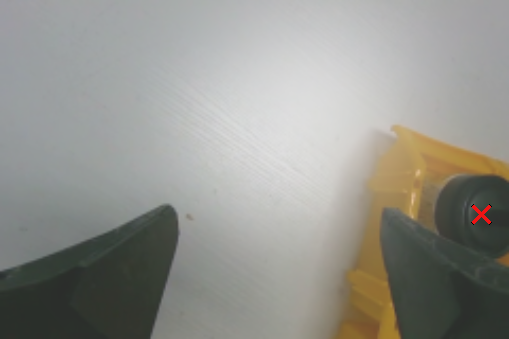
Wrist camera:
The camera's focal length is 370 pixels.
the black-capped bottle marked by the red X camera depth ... 258 mm
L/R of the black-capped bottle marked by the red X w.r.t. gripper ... right
